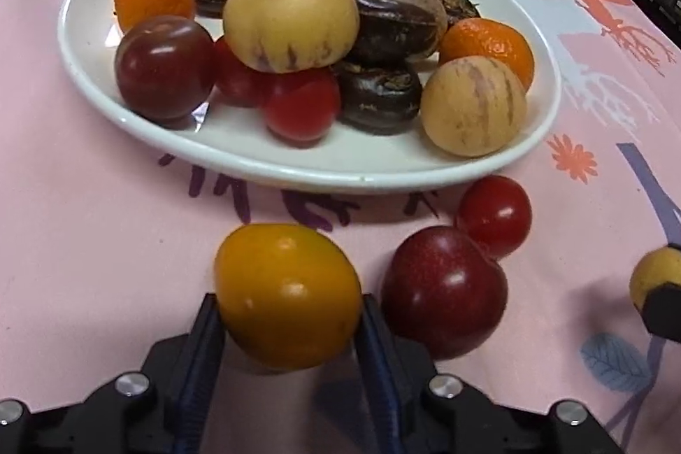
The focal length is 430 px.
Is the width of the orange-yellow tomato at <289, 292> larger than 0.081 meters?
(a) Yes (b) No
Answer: (b)
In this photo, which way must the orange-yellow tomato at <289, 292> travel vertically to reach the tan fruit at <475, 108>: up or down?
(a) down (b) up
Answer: (b)
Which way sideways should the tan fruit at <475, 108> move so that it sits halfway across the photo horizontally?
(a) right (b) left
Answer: (b)
